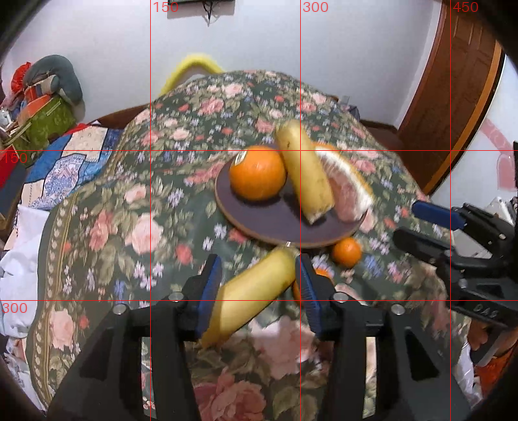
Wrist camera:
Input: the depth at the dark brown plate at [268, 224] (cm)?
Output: Looks like 21.3 cm.
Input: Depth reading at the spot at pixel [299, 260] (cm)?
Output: The depth is 10.5 cm.
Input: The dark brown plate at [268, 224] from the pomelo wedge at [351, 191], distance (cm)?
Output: Just about 9.6 cm.
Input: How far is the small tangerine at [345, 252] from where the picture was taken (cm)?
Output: Looks like 18.2 cm.
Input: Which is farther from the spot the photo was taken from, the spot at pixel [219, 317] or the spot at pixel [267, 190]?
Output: It's the spot at pixel [267, 190].
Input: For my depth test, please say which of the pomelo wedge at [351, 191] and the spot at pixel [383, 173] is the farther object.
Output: The spot at pixel [383, 173] is the farther one.
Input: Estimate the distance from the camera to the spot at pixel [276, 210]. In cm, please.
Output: The spot at pixel [276, 210] sits about 23.3 cm away.
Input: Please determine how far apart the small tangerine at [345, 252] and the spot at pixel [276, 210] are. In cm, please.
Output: About 9.4 cm apart.
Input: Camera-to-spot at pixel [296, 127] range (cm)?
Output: 20.1 cm or so.
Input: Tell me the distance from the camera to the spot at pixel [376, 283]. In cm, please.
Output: The depth is 17.9 cm.
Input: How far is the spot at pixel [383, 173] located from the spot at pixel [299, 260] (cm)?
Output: I get 30.3 cm.
